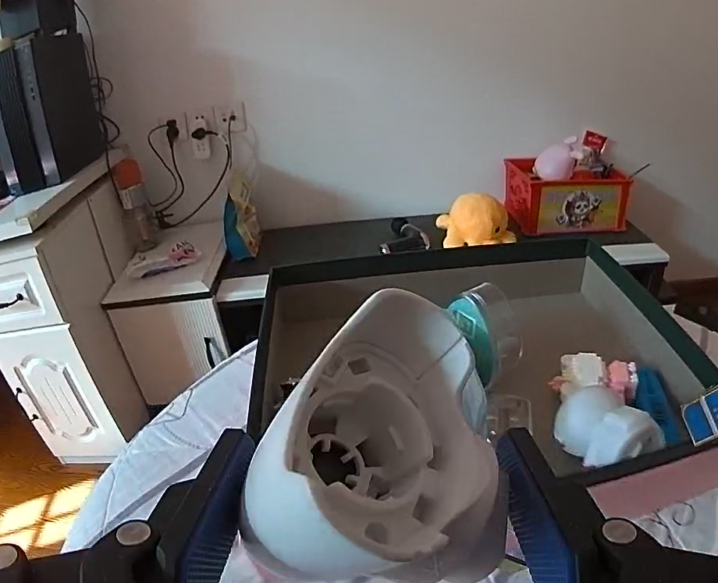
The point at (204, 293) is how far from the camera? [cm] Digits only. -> 106.0
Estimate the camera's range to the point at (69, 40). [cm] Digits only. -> 93.3
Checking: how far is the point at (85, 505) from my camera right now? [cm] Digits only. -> 25.0
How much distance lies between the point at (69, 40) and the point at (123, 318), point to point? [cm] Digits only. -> 73.6
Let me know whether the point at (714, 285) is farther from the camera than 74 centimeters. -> yes
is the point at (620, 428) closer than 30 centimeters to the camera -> yes
